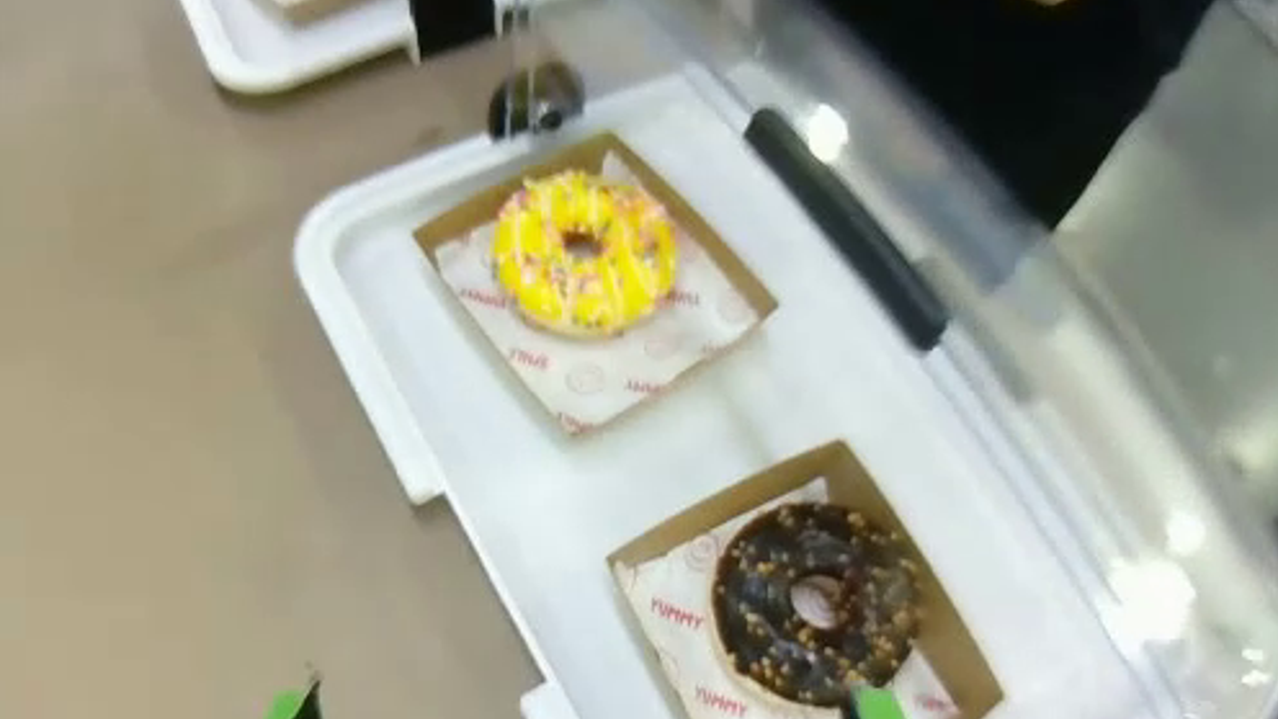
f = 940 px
(1) I'm curious how wide the dark chocolate donut near (823, 547) is. Use mm.
Solution: 91
(2) For a two-finger grasp, how wide is the yellow donut near (581, 240), in mm?
Solution: 92
(3) Could you estimate how far the dark chocolate donut near (823, 547) is from the camera, in mm?
Solution: 396
(4) Compute the depth of the boxed chocolate sprinkled donut near (787, 588) in camera coordinates. Use mm.
Solution: 390
(5) distance from the boxed chocolate sprinkled donut near (787, 588) to the dark chocolate donut near (823, 547), in mm?
Solution: 25
(6) I'd like the distance from the camera to the yellow donut near (581, 240). Use mm.
Solution: 474
